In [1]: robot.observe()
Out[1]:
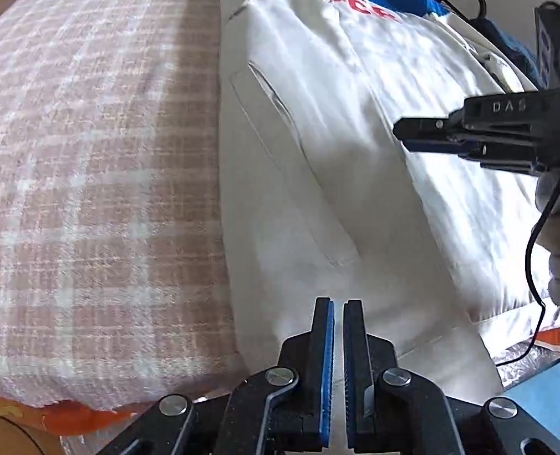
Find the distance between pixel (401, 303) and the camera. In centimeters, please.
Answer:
17.7
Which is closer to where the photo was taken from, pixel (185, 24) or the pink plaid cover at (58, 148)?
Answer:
pink plaid cover at (58, 148)
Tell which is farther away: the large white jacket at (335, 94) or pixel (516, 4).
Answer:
pixel (516, 4)
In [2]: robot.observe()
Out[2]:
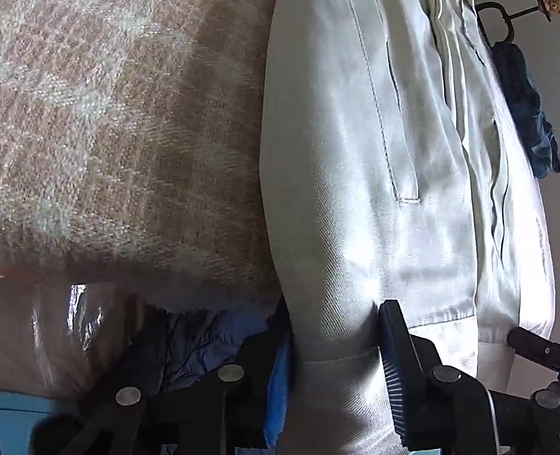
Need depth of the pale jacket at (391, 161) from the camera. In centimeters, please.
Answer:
14.8
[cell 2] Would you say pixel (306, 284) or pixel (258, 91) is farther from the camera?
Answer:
pixel (258, 91)
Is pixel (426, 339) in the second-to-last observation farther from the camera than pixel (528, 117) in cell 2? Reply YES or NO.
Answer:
NO
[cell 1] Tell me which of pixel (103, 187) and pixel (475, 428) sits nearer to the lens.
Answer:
pixel (475, 428)
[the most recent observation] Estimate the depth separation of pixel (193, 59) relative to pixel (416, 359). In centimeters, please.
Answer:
4.1
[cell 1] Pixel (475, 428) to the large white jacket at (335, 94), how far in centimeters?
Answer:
24.9
